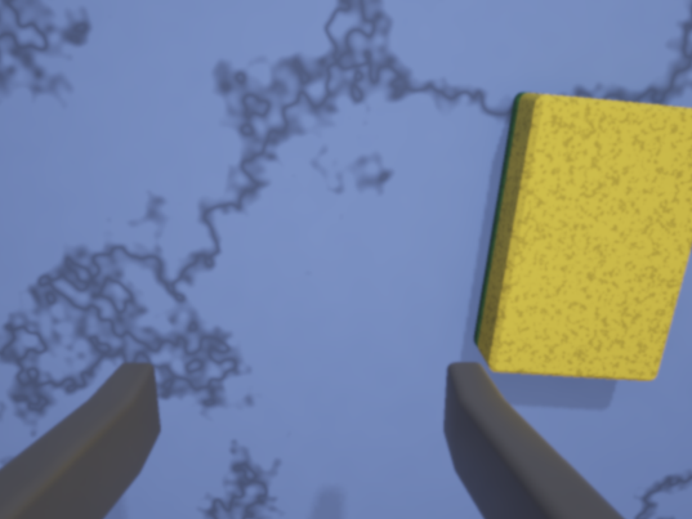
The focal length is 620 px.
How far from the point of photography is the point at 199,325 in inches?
9.71

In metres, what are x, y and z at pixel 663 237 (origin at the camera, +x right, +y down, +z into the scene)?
(0.111, -0.008, 0.219)

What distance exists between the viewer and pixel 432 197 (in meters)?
0.237

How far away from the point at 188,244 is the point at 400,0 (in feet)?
0.382

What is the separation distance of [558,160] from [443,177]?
43 millimetres

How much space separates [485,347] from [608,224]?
63 millimetres

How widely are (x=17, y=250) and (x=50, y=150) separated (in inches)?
1.63

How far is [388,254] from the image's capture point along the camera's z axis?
0.795ft

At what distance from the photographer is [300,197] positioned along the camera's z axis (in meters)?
0.234

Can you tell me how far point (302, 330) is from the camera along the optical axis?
0.820ft

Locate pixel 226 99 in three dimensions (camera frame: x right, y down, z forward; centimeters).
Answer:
(-4.3, -5.7, 22.2)

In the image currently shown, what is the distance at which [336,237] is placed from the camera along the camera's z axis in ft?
0.784

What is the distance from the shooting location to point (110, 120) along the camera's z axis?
22.1 centimetres

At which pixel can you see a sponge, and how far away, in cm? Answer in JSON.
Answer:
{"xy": [592, 235], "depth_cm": 21.7}

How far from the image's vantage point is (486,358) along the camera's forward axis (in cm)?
23.5
